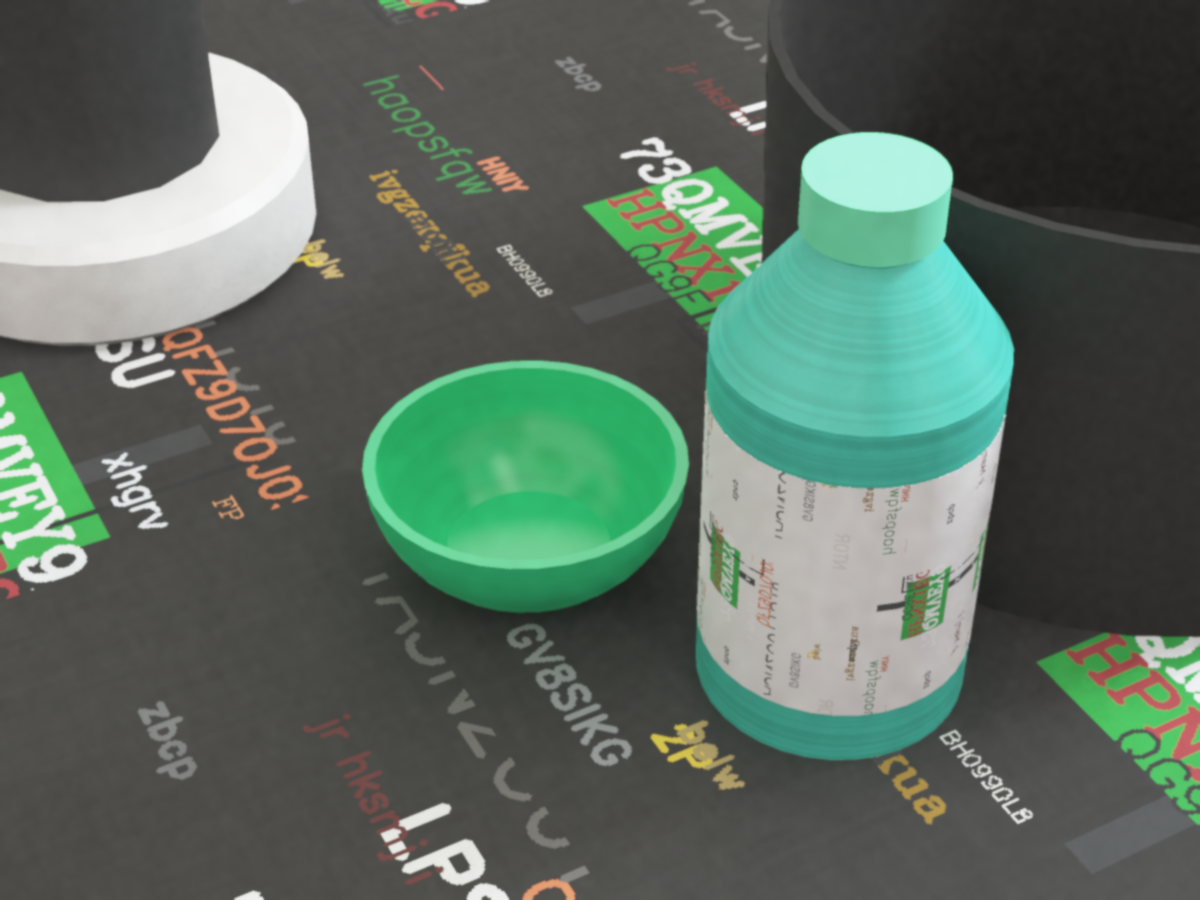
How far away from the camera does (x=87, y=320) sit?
1.921 feet

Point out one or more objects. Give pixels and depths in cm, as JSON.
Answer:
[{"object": "bottle", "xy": [849, 463], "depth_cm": 41.4}]

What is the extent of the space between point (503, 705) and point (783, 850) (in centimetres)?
7.8

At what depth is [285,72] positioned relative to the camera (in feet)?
2.37

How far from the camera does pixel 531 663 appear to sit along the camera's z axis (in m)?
0.49

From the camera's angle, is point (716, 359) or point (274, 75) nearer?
point (716, 359)

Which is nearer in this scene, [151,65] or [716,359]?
[716,359]

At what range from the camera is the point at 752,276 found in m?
0.43

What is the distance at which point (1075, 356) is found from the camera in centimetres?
45.2

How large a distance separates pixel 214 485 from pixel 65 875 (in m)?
0.13

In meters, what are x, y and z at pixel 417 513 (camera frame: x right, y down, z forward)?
(-0.047, 0.016, 0.521)

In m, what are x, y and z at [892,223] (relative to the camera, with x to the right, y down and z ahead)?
(0.057, -0.044, 0.397)

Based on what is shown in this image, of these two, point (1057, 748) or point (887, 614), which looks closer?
point (887, 614)

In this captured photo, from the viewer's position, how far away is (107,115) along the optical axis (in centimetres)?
57.6

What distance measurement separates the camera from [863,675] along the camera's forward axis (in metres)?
0.45

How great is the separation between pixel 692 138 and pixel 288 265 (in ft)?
0.50

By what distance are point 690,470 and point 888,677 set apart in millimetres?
114

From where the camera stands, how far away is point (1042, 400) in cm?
46.3
